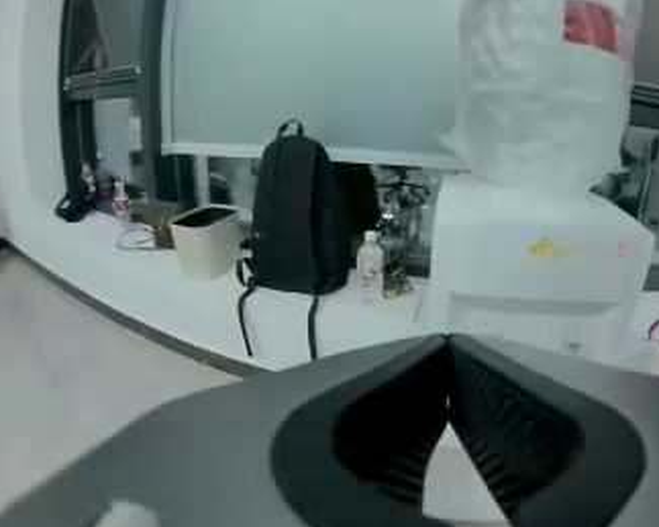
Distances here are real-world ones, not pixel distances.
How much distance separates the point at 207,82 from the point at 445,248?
127.2cm

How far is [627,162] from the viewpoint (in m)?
0.698

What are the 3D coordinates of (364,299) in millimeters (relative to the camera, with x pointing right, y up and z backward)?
(103, -111, -972)

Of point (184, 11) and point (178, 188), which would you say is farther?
point (178, 188)

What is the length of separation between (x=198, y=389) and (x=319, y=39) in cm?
133.1

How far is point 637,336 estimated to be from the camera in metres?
0.618

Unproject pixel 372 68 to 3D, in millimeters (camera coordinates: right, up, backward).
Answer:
(105, 641, -892)

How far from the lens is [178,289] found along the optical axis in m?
1.181

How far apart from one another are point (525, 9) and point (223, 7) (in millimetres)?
1250

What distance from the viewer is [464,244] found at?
0.340 meters

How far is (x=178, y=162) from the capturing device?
4.681ft

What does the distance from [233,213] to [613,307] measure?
1.158 meters

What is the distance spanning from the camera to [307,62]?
972 mm

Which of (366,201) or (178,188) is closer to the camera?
(366,201)

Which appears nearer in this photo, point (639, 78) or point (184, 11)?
point (639, 78)

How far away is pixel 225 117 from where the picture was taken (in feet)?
3.961

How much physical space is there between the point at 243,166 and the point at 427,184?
78.0 centimetres

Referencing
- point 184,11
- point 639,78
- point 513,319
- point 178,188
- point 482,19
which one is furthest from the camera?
point 178,188

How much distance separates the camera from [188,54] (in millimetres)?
1154

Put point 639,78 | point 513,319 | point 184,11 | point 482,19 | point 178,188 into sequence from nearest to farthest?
point 482,19, point 513,319, point 639,78, point 184,11, point 178,188

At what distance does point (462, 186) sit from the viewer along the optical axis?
1.370 ft

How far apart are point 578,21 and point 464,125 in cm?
20.5

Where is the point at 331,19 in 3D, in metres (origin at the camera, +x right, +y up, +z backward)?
(-0.054, 0.812, -0.867)
